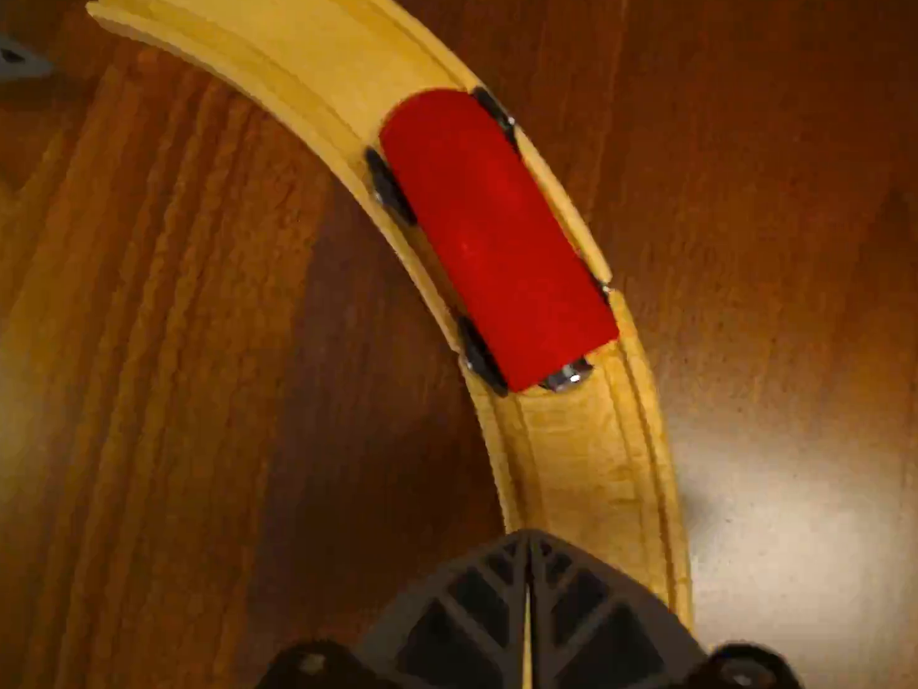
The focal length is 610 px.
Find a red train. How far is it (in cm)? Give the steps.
Pixel: (451, 177)
Edges: (442, 267), (551, 208)
Span in the image = √((551 - 442)² + (267 - 208)²) = 124 px
True span ≈ 2.5 cm
Distance from the camera = focal length · true span / span in the image = 610 · 2.5 / 124 = 12.3 cm
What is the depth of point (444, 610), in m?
0.09
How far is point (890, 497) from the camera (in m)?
0.14
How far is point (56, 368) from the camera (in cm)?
15.1
